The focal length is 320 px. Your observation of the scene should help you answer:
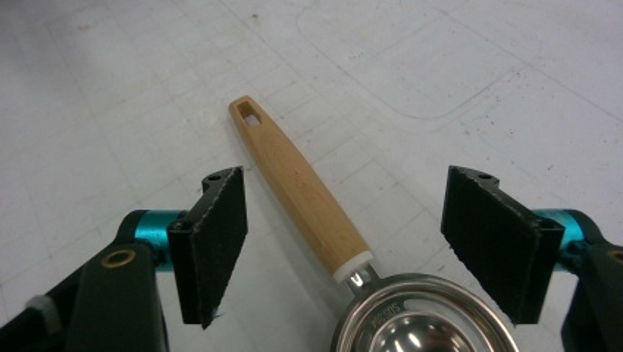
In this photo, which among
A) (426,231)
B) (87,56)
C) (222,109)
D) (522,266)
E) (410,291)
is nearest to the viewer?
(522,266)

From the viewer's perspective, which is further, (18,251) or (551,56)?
(551,56)

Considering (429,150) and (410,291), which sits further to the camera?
(429,150)

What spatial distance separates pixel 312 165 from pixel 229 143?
0.052 metres

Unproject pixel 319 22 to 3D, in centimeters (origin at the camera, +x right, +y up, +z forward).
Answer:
(0.6, 11.7, 24.3)

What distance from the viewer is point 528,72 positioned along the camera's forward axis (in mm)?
206

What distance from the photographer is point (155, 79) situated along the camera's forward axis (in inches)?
8.68

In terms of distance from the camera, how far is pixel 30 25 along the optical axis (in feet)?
0.848

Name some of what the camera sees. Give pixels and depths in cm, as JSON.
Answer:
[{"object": "handle", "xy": [301, 194], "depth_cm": 15.0}, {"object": "steel bowl", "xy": [416, 323], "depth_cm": 13.1}]

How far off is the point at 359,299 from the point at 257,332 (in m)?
0.046

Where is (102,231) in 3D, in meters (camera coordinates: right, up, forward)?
(-0.109, -0.029, 0.165)

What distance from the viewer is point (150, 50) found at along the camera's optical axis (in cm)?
23.6

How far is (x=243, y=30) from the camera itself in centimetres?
24.3

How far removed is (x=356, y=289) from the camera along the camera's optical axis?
0.133 metres

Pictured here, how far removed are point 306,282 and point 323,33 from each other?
18.0 centimetres

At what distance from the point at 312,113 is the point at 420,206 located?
0.085 m

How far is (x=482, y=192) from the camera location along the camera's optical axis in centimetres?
8.3

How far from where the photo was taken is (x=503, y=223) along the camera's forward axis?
0.074m
